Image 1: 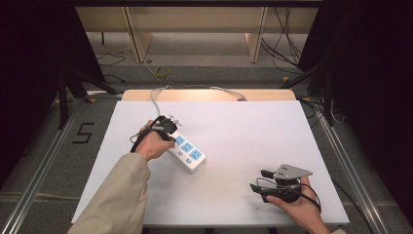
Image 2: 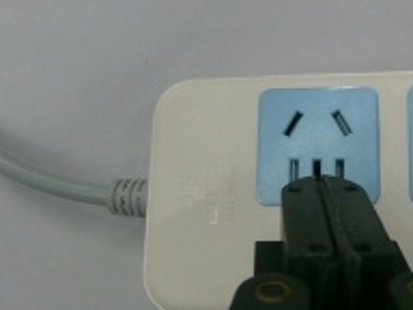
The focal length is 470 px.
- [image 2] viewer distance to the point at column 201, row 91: 145 millimetres
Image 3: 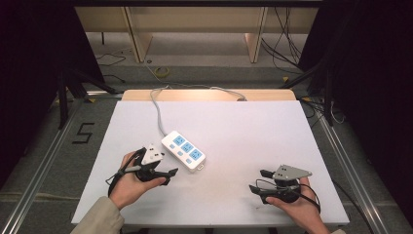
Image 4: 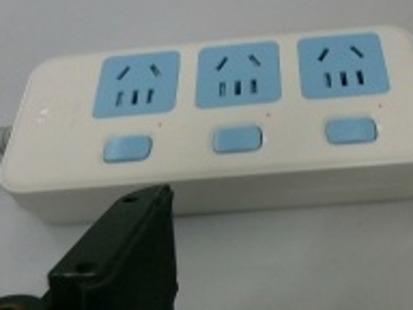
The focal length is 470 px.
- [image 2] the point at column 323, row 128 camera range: 130 millimetres
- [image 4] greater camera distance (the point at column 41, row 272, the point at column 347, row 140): The point at column 41, row 272
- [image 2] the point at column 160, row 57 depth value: 188 millimetres
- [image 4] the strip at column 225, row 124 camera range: 181 millimetres
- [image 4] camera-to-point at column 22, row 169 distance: 190 millimetres
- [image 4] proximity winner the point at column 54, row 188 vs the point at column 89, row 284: The point at column 89, row 284
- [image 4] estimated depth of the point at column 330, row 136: 167 millimetres
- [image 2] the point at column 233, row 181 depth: 135 millimetres
